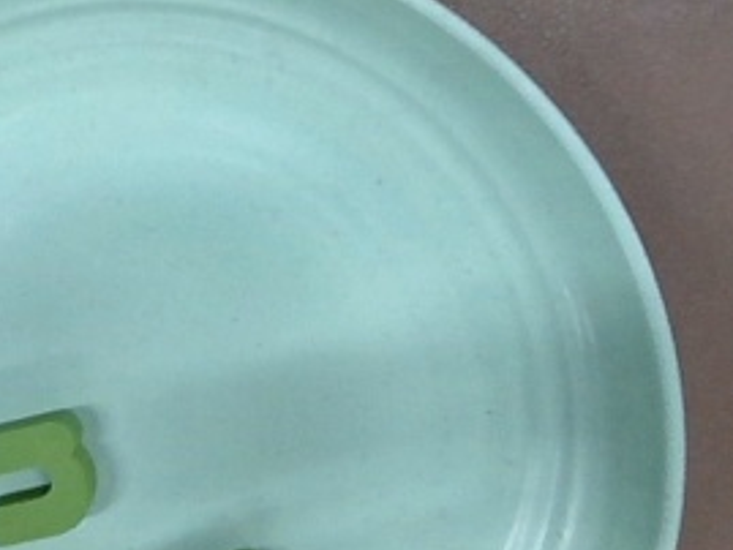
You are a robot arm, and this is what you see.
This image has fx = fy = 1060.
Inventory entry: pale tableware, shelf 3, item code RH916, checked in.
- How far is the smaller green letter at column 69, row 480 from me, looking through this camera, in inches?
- The camera is 8.1 inches from the smaller green letter at column 69, row 480.
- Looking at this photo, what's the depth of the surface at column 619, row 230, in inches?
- Close to 7.5 inches.
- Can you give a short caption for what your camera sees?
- A green letter-like piece rests on a pale green plate on a brown surface.
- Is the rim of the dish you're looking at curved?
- Yes, it's curved.
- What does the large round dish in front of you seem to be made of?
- Probably plastic.
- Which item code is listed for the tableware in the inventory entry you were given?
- The item code listed is RH916.
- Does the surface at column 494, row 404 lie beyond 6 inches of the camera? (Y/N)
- Y.
